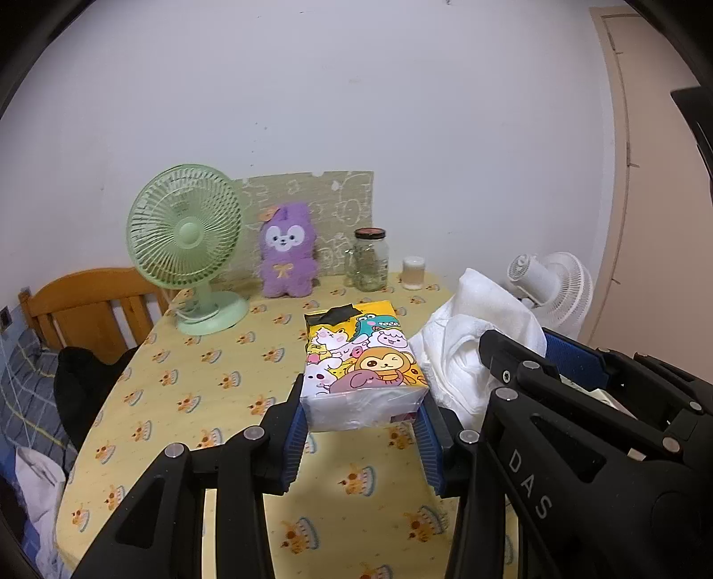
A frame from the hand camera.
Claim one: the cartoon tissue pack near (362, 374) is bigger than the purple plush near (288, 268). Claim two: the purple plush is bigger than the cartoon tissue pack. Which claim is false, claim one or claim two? claim one
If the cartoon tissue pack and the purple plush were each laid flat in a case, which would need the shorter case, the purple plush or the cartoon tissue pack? the cartoon tissue pack
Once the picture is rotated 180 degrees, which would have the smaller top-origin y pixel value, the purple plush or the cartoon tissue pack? the cartoon tissue pack
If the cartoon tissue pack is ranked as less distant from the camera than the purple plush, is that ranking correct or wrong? correct
